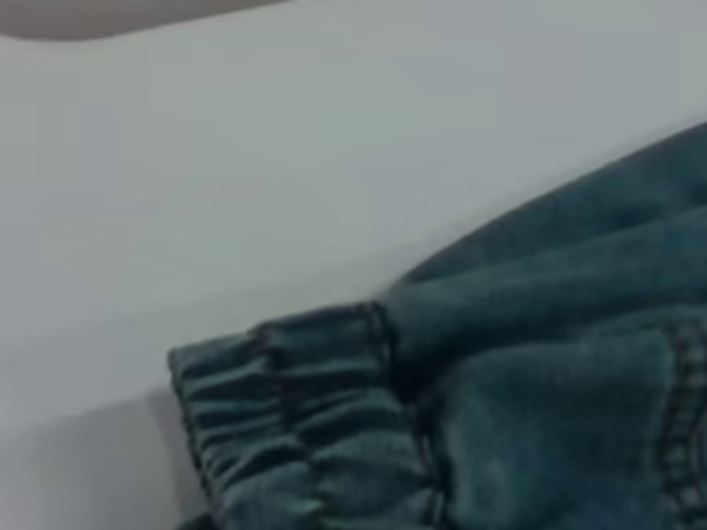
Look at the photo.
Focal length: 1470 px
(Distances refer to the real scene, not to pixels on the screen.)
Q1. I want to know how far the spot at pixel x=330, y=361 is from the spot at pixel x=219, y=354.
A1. ~0.020 metres.

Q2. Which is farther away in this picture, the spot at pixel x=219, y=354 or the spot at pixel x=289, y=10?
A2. The spot at pixel x=289, y=10.

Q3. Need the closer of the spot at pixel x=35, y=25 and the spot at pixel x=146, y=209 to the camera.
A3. The spot at pixel x=146, y=209.

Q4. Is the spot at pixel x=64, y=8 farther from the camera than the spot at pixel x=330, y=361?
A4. Yes.

